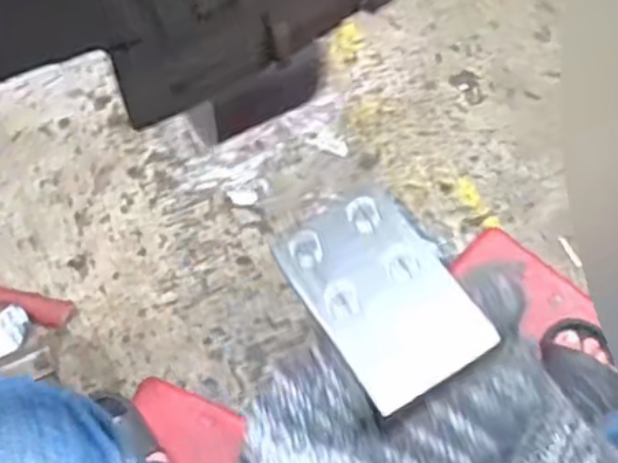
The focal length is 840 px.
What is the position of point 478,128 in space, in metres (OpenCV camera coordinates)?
(0.268, -0.164, 1.339)

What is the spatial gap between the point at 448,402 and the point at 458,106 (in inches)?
43.10

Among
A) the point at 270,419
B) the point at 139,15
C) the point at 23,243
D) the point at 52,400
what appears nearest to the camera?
the point at 139,15

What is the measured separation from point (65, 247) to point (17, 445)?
34.95 inches

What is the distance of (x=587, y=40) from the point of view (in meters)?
1.364

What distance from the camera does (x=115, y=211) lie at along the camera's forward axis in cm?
128.5

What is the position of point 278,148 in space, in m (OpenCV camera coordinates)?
(-0.047, -0.129, 1.305)

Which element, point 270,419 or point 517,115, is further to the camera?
point 517,115

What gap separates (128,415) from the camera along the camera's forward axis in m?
0.895

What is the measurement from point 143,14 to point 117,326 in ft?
3.304

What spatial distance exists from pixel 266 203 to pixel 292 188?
1.82 inches

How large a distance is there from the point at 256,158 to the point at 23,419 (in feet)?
3.019

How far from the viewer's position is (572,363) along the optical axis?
903 millimetres

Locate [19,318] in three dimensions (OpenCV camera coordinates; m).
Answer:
(-0.419, 0.126, 1.196)

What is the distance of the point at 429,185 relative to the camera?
1304 mm

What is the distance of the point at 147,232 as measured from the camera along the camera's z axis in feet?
4.182

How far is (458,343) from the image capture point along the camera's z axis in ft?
0.972

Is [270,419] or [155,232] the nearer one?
[270,419]

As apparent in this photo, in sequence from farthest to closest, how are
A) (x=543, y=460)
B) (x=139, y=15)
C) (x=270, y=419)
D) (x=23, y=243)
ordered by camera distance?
(x=23, y=243)
(x=543, y=460)
(x=270, y=419)
(x=139, y=15)

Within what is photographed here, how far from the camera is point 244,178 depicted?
129.6cm

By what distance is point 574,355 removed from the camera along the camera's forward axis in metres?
0.910

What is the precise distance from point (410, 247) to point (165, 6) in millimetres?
127

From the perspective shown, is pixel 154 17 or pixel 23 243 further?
pixel 23 243
